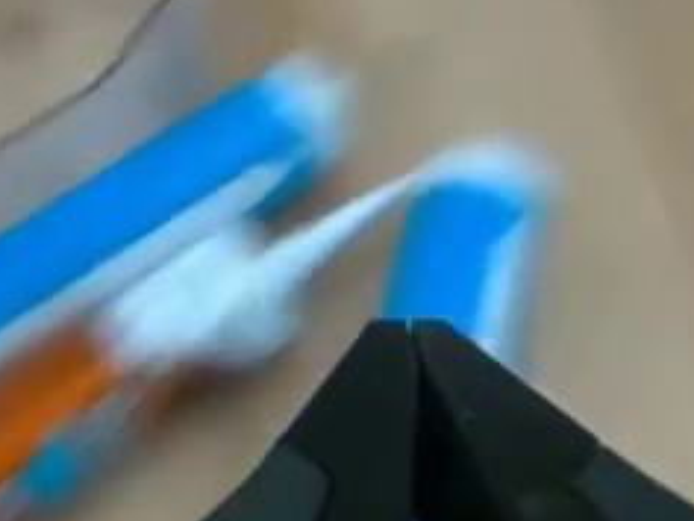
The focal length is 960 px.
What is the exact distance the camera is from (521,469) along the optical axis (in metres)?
0.073

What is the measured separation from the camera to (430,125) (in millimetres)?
403

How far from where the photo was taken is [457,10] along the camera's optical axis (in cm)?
42.4

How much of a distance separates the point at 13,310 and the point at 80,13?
6.26 inches

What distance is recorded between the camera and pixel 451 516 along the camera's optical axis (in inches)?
3.21

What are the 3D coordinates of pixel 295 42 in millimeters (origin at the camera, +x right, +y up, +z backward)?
(-23, 96, -422)

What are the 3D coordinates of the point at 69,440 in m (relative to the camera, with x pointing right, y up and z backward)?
(-0.094, -0.061, -0.323)

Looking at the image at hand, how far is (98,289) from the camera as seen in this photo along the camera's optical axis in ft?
1.116

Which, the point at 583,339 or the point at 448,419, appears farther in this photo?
the point at 583,339

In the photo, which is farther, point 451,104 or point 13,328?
point 451,104

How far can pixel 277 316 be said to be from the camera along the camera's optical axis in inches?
13.26

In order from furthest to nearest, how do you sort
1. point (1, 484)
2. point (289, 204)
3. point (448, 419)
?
1. point (289, 204)
2. point (1, 484)
3. point (448, 419)

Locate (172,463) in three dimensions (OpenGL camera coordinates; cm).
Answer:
(-6.5, -7.5, -35.4)

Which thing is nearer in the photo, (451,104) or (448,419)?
(448,419)

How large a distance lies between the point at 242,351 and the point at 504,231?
10.3 cm

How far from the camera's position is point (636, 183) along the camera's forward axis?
0.391 meters

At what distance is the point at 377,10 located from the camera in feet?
1.398

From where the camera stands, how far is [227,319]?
32.8cm

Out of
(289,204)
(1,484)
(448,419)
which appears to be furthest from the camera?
(289,204)

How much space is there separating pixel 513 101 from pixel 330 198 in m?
0.088

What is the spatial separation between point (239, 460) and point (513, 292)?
11.7cm

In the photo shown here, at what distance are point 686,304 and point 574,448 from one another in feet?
1.045

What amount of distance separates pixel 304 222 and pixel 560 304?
10.6 centimetres
